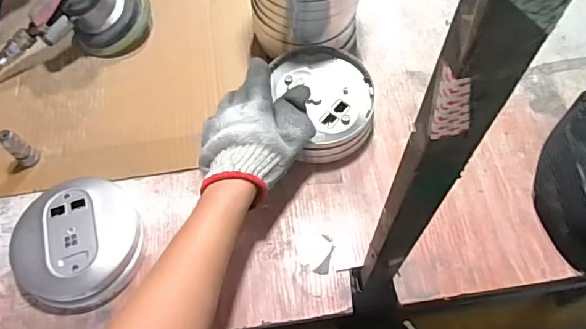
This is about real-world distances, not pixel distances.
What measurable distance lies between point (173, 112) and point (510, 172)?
0.417 metres

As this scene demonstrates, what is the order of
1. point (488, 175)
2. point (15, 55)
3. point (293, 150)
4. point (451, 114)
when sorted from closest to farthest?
point (451, 114)
point (293, 150)
point (488, 175)
point (15, 55)

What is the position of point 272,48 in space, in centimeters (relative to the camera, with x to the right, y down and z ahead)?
(-2.6, -15.1, 62.4)

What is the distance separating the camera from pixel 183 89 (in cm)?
62.4

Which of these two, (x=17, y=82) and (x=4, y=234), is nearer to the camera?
(x=4, y=234)

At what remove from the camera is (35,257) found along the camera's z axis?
1.608 ft

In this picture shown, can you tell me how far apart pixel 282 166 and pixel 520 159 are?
28.7cm

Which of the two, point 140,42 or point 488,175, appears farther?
point 140,42

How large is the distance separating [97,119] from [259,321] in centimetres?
32.8

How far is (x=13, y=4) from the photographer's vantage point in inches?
27.47

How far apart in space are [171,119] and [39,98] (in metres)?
0.175

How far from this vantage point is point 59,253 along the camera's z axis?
49.0 cm

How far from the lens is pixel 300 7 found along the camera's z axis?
0.565 meters

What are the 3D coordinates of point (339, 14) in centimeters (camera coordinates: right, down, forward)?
(5.6, -18.1, 57.6)

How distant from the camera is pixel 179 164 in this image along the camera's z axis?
58.6 centimetres

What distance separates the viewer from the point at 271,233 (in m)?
0.531

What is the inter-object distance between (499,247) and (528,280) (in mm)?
43

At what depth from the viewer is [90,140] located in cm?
59.2

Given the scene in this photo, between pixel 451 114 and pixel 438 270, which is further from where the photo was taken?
pixel 438 270

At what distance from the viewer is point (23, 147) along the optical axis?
554 millimetres

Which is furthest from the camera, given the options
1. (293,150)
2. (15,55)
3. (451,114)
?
(15,55)

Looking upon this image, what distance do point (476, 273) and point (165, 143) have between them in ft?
1.280

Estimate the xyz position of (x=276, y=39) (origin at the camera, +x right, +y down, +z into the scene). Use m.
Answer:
(-0.021, -0.160, 0.608)
